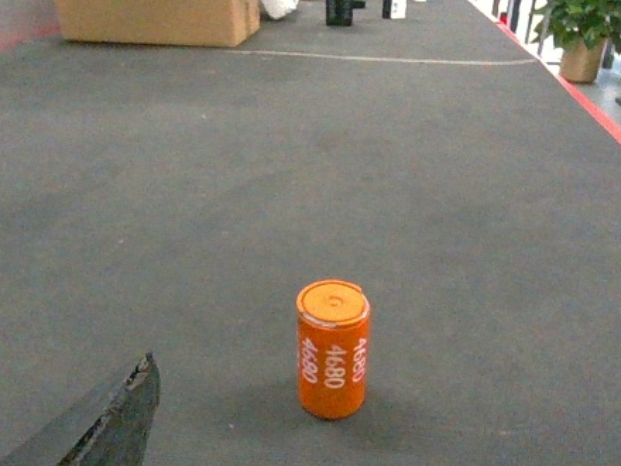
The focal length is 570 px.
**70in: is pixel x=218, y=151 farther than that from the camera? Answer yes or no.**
no

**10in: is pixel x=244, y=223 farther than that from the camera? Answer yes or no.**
yes

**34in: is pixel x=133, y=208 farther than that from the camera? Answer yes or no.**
no

